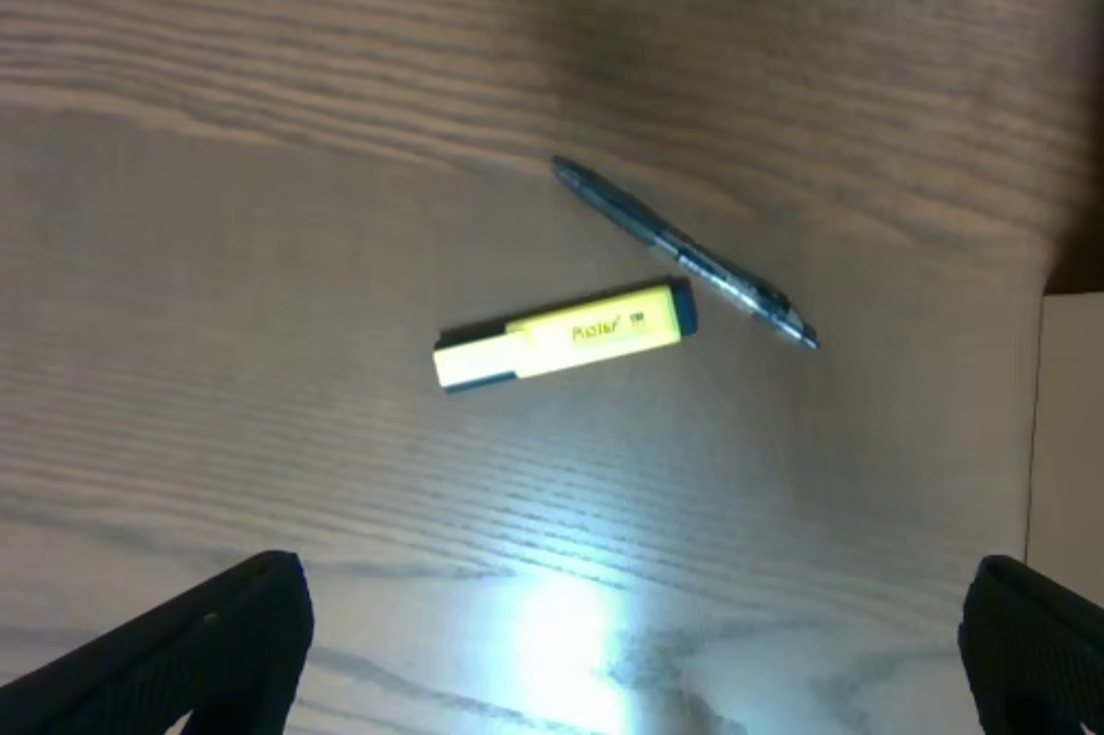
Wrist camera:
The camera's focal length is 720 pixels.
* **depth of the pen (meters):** 0.32
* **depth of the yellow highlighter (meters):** 0.31
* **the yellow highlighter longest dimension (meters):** 0.11
